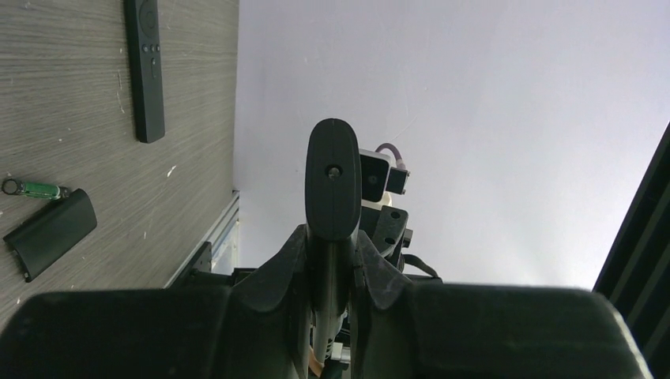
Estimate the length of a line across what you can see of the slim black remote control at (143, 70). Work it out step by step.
True span ≈ 3.0 cm
Edges: (130, 72), (160, 69)
Span in the image = √((160 − 130)² + (72 − 69)²) = 30 px
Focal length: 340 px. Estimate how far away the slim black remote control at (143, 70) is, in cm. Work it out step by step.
Distance = focal length × true span / span in the image = 340 × 3.0 / 30 = 34.0 cm
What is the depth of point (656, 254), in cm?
219.8
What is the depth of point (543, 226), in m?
0.822
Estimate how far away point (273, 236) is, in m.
0.818
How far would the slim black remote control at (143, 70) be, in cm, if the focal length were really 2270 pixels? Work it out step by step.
Distance = focal length × true span / span in the image = 2270 × 3.0 / 30 = 227.0 cm
